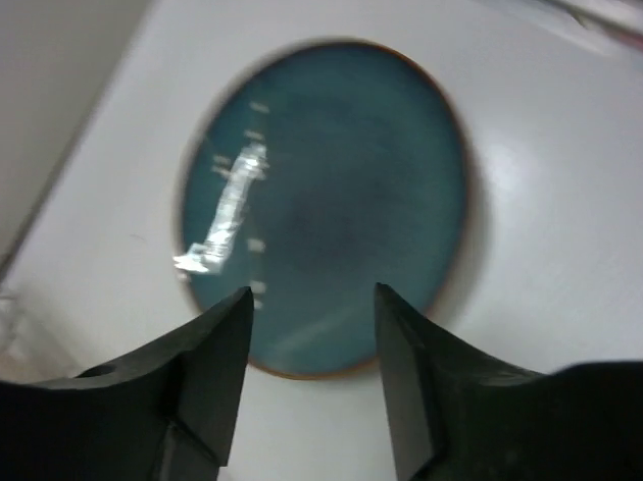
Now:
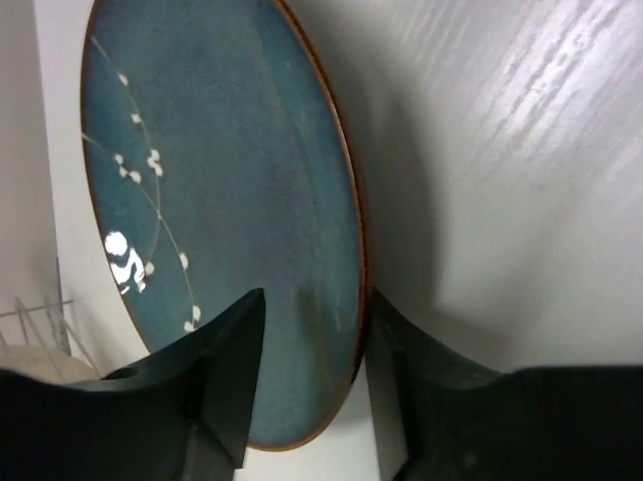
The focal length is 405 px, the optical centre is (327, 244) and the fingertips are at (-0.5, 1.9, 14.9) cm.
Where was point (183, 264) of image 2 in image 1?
[257, 248]
